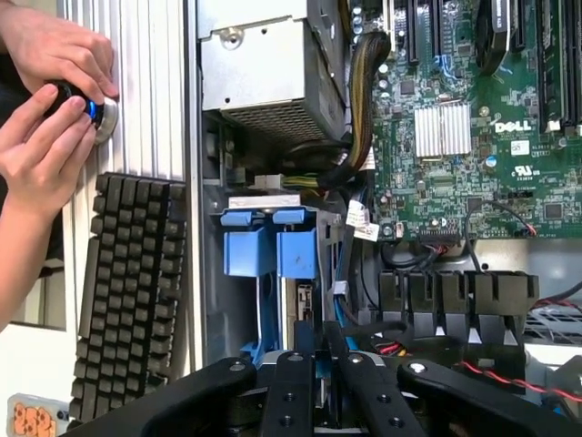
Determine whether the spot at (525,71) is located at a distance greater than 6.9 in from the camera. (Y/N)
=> Y
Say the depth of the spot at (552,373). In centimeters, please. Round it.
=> roughly 21 cm
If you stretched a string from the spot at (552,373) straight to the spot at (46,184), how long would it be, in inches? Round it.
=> roughly 19 in
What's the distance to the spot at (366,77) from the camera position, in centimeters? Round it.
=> roughly 25 cm
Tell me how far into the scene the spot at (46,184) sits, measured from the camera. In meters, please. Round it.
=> roughly 0.40 m
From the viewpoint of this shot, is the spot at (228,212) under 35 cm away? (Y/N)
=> Y
